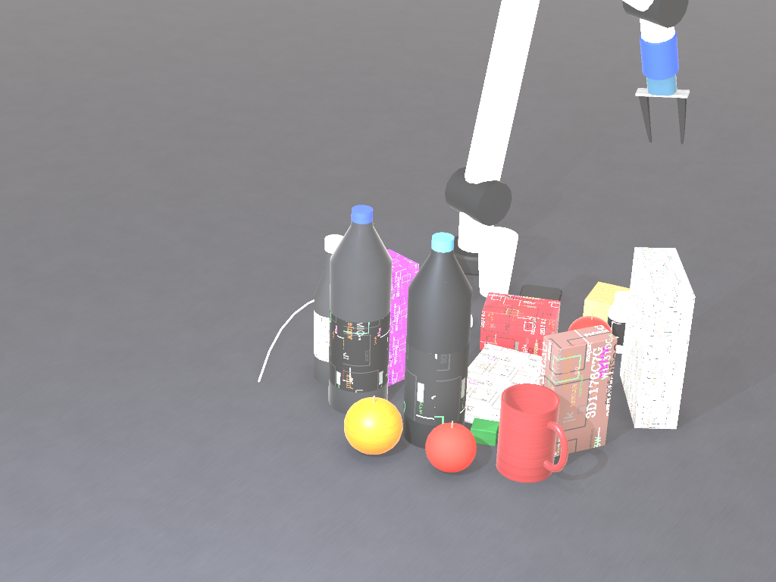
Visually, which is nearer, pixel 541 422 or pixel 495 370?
pixel 541 422

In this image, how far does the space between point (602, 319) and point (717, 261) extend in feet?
1.24

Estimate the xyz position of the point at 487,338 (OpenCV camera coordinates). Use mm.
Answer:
(158, 75, 2279)

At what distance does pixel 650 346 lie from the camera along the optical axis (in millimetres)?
2035

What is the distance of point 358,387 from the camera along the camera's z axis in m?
2.08

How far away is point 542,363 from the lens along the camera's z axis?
199.0 cm

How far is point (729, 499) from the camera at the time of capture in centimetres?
194.5

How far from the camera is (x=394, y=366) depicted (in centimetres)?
217.5

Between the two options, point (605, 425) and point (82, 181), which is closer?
point (605, 425)

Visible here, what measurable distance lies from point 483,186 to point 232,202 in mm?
560

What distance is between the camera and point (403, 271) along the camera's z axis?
2.11 meters

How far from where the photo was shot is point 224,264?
2.54m

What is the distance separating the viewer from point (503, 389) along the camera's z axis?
2.16 m

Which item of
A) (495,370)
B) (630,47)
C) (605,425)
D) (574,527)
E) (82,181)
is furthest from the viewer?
(630,47)

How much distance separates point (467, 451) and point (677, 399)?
0.34 m

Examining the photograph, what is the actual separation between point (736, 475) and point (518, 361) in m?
0.40

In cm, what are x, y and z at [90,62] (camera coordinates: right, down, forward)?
(-72.3, -55.6, 350.2)
